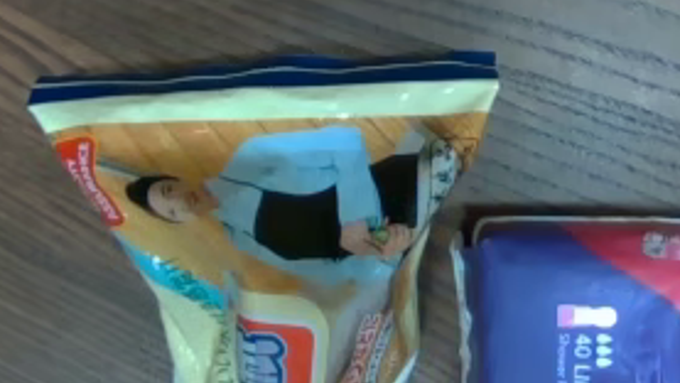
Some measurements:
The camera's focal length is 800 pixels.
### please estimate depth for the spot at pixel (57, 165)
11.4 inches

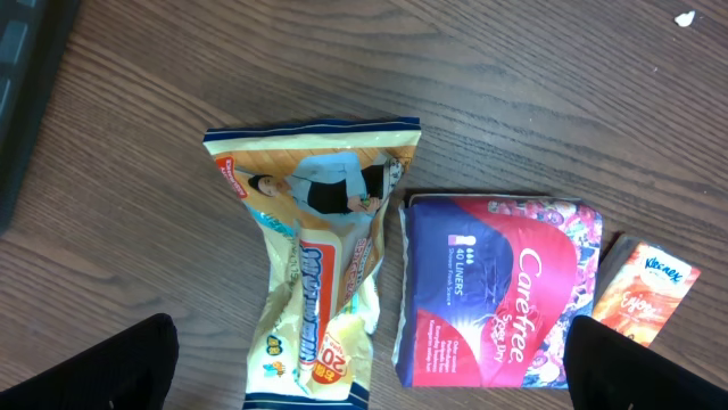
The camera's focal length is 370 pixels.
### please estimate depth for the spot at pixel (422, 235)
9.1 inches

